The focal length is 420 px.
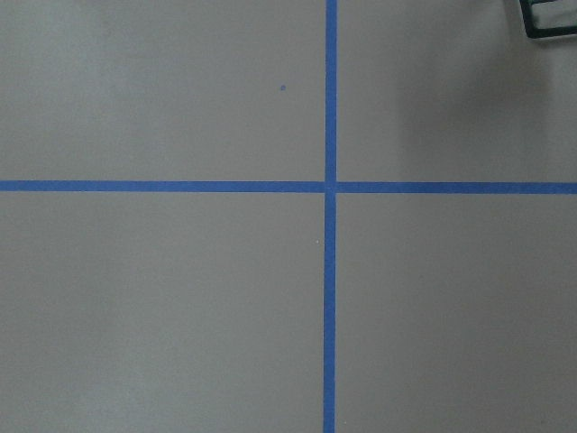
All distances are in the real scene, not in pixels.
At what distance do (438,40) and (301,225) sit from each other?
20.6 cm

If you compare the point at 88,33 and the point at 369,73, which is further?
the point at 88,33

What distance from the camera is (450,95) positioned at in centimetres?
37.0

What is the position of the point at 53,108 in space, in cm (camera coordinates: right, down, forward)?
(-22.7, -10.6, 40.4)

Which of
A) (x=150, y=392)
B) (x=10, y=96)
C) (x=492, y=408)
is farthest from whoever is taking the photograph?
(x=10, y=96)

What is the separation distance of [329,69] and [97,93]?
0.726ft

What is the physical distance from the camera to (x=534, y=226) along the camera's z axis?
0.357 meters

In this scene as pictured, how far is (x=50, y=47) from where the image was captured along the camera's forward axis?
0.408m

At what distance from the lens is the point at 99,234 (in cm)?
39.3

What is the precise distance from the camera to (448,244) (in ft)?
1.191

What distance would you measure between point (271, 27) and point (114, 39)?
0.152 m

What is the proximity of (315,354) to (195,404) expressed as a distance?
0.118m

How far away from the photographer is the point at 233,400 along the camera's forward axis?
373mm

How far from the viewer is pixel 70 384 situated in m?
0.388

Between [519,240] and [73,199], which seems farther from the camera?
[73,199]

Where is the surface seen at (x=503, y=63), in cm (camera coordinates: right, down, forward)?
(18.9, -13.6, 36.7)

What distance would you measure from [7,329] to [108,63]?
0.272 meters

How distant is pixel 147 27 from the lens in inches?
15.74

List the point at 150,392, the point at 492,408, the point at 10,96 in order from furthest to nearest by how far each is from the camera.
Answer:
the point at 10,96 → the point at 150,392 → the point at 492,408

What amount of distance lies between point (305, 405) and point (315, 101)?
27.1 centimetres

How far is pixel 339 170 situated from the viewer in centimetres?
37.5

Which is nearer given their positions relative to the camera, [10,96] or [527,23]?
[527,23]

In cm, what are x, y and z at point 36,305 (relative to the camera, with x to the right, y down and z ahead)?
(-23.8, 8.2, 39.5)
